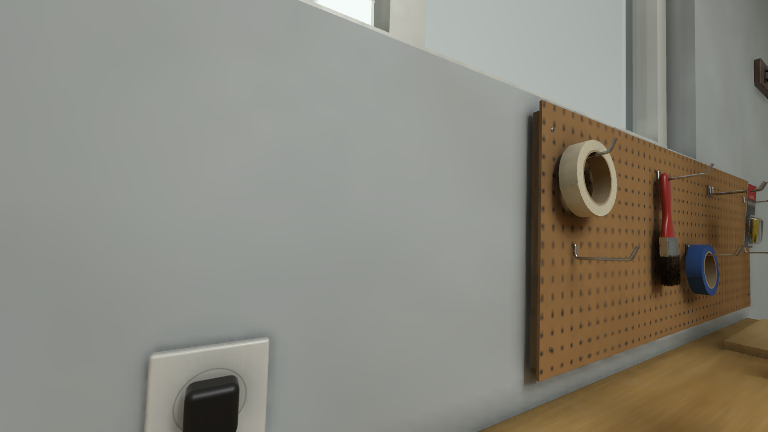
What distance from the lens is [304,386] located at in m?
0.286

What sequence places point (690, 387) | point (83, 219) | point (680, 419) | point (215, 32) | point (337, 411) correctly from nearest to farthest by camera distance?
point (83, 219)
point (215, 32)
point (337, 411)
point (680, 419)
point (690, 387)

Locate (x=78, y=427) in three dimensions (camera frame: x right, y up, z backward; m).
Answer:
(-0.209, -0.145, -0.209)

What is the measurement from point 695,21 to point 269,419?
1.327m

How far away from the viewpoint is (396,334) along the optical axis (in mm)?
337

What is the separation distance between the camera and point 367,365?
31.9 centimetres

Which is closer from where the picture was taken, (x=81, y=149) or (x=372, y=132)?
(x=81, y=149)

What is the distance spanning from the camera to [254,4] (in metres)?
0.271

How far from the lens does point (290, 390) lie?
27.9cm

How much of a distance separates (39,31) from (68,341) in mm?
209

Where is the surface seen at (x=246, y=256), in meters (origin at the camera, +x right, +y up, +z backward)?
(-0.119, -0.035, -0.263)

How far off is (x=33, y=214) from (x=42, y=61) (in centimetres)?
10.2

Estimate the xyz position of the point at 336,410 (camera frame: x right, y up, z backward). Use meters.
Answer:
(-0.047, -0.192, -0.301)

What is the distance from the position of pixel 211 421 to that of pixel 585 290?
1.712ft

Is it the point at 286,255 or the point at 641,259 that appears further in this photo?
the point at 641,259

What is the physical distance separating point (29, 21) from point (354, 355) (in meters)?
0.356

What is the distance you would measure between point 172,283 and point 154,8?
0.212 m

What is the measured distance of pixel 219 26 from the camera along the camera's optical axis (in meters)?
0.257

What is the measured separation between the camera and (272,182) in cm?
27.5

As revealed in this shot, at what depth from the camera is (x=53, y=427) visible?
0.203 m

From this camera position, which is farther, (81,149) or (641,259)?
(641,259)

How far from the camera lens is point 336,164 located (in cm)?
30.6

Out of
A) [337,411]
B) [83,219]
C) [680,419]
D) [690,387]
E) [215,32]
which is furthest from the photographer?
[690,387]
